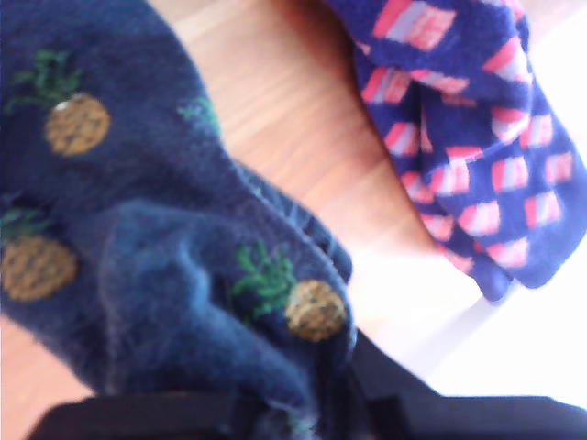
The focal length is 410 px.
I'd like the distance from the camera to the spot at (378, 409). A rough figure will do. Reply in plain English. Answer: The image puts the spot at (378, 409) at a depth of 8 cm.
Depth of the spot at (213, 307) from the viewer? A rough figure will do. Reply in plain English. Answer: The spot at (213, 307) lies at roughly 8 cm from the camera.
At what distance from the camera does the spot at (537, 189) appear? A rough figure will do. Reply in plain English. Answer: In camera coordinates, the spot at (537, 189) has a depth of 19 cm.
How far is it from the spot at (537, 189) over to the spot at (213, 307)? A rough figure will do. Reply in plain English. Answer: The distance of the spot at (537, 189) from the spot at (213, 307) is about 17 cm.
In this image, is the spot at (448, 212) over 8 cm away from the camera? Write 1 for yes and 0 for no. Answer: 1
Depth to the spot at (318, 309), please. A rough figure will do. Reply in plain English. Answer: The spot at (318, 309) lies at roughly 9 cm from the camera.
Please tell me the depth of the spot at (463, 324) as seen from the camera. A rough figure will do. Reply in plain English. Answer: Judging by eye, the spot at (463, 324) is 26 cm from the camera.
